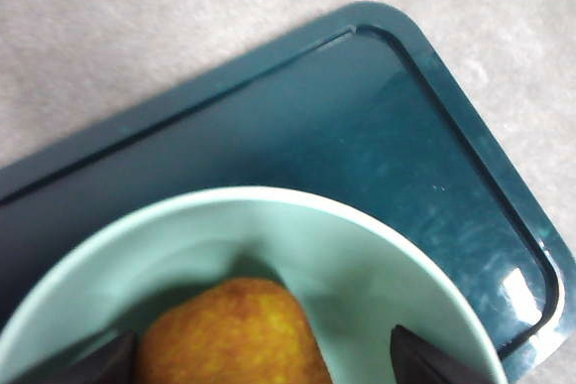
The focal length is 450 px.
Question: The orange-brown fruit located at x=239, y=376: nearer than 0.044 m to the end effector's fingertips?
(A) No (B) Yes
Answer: B

